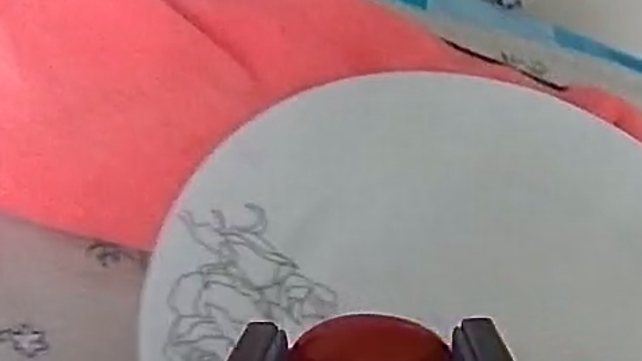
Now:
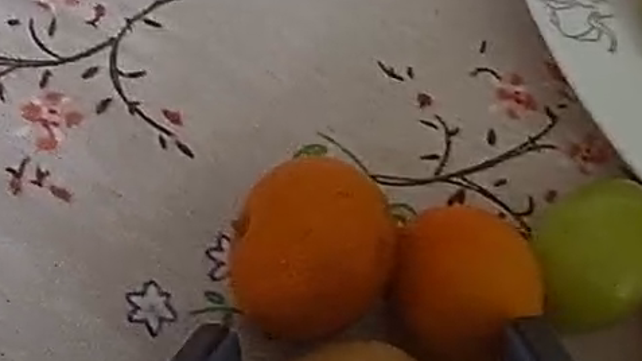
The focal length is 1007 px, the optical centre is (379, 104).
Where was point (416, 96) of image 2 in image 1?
out of view
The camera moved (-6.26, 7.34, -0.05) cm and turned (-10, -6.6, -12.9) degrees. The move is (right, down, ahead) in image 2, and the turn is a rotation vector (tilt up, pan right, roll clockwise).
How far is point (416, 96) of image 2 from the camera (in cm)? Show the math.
Match in image 1: out of view, so can't triangulate
Depth by eye ~ 21.4 cm
